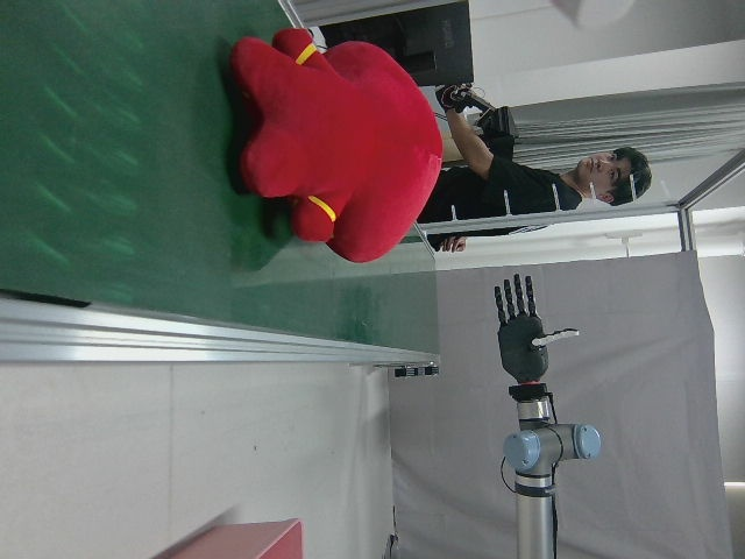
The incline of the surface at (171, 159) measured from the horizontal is 0 degrees.
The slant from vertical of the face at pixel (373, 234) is 25 degrees.
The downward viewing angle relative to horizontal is 12 degrees.
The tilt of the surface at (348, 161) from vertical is 45 degrees.
